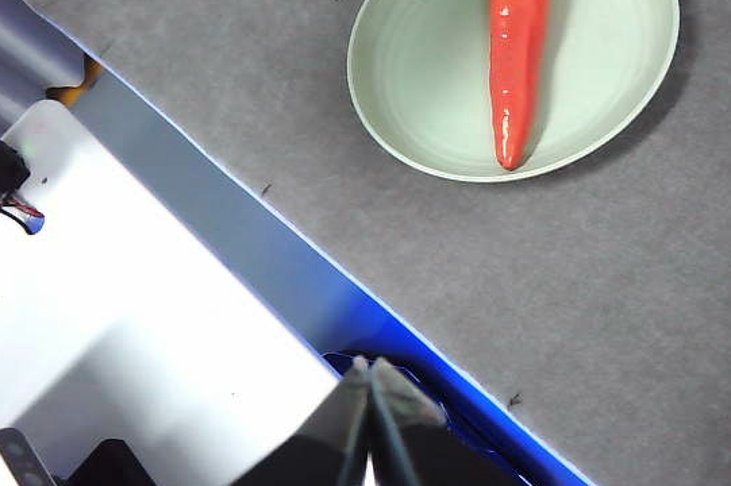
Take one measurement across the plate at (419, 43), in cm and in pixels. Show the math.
Actual span ≈ 19.8 cm
Edges: (347, 60), (670, 60)
Span in pixels = 670 - 347 = 323 px
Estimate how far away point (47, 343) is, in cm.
44.1
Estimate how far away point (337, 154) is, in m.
0.42
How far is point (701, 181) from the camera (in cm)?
33.6
